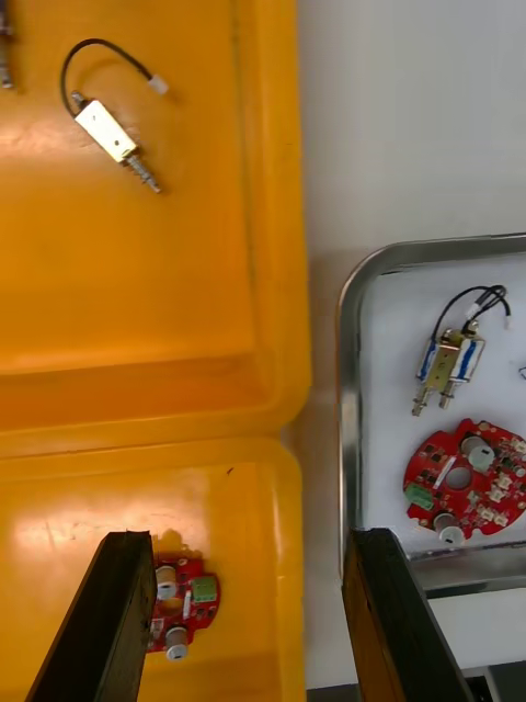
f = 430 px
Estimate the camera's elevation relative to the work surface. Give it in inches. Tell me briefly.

It's 10 inches up.

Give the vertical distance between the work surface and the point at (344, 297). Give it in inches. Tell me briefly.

Its height is 1 inch.

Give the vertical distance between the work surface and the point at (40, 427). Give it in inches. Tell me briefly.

Its height is 3 inches.

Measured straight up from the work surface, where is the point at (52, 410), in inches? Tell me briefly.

Its height is 2 inches.

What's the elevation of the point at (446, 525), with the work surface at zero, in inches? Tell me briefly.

It's 1 inch up.

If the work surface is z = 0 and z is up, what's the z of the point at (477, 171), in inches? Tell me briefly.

Its height is 0 inches.

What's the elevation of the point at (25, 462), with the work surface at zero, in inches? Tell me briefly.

Its height is 3 inches.

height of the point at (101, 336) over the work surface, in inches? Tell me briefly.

Its height is 0 inches.

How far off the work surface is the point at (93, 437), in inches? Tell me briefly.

It's 3 inches up.

